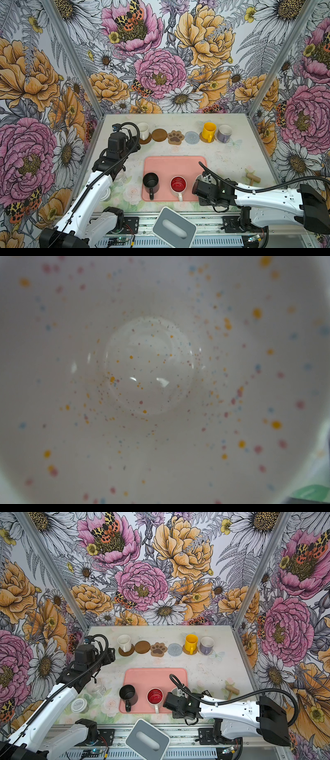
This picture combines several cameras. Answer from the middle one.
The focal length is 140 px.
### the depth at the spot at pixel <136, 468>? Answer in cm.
The camera is 8.0 cm from the spot at pixel <136, 468>.

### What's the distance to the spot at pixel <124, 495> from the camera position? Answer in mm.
I'd estimate 61 mm.

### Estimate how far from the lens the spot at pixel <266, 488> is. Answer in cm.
The spot at pixel <266, 488> sits about 5.9 cm away.

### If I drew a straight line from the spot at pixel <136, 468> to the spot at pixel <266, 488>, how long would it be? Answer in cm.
That's roughly 6.3 cm.

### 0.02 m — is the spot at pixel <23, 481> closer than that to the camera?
no

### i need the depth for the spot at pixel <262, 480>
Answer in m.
0.066 m, roughly.

